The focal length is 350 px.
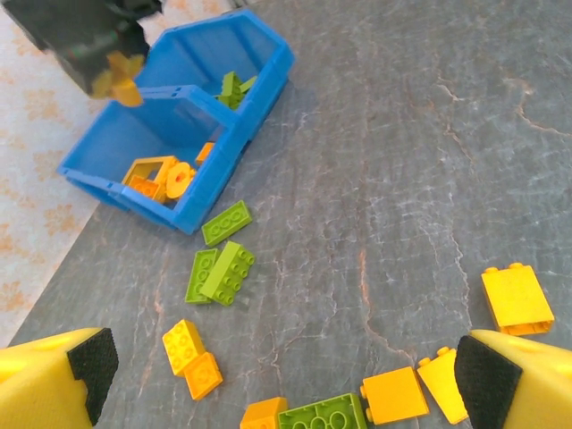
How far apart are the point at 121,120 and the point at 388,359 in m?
0.521

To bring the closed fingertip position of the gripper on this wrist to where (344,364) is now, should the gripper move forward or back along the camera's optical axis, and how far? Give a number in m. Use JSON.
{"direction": "forward", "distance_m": 0.203}

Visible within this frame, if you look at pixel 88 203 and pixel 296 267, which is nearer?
pixel 296 267

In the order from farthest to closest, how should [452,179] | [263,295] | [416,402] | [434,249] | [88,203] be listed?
[88,203], [263,295], [452,179], [434,249], [416,402]

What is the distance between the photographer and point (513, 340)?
0.083 m

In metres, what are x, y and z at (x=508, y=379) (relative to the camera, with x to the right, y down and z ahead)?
(0.048, 0.035, 0.074)

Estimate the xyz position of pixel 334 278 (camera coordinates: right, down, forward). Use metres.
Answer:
(0.051, 0.061, 0.341)

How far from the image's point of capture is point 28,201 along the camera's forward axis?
55.7 centimetres

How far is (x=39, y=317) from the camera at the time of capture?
1.779 ft

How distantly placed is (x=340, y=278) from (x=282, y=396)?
0.384 ft

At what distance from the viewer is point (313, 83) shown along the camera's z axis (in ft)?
1.692

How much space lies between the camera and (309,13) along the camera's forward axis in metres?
0.628

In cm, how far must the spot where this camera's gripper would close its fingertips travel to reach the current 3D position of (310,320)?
24.8

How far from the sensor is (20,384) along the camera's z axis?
62 mm

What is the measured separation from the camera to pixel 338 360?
301mm

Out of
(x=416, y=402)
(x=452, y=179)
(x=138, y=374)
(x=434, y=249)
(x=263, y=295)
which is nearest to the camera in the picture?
(x=416, y=402)

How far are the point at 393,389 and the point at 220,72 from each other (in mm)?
564

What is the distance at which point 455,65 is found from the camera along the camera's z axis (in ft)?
1.332

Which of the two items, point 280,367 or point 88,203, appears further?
point 88,203

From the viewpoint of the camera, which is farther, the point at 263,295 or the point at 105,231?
the point at 105,231

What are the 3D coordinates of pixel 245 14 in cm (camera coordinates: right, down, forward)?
(-5.0, -27.8, 48.3)

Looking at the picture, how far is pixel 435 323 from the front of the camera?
280 millimetres

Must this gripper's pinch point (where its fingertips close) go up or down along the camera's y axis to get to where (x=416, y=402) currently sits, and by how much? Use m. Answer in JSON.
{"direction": "down", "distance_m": 0.097}

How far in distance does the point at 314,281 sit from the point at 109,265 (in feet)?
1.112

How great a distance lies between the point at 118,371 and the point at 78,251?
0.857 feet

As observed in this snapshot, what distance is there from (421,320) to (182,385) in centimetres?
24.6

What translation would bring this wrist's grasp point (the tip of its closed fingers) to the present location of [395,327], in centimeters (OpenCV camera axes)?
(9.4, 5.9, 19.9)
